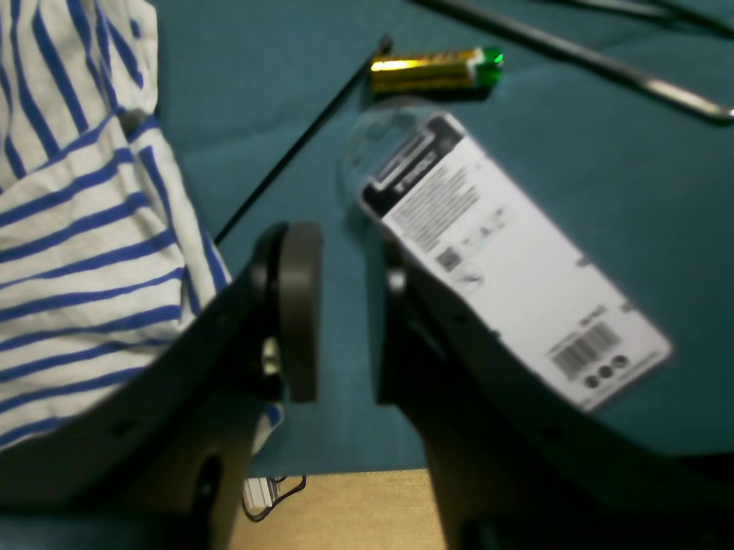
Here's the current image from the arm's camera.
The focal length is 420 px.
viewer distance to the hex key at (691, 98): 16.5 cm.
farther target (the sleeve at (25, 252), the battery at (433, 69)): The sleeve.
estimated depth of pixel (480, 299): 17.0 cm.
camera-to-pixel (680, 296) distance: 17.4 cm.
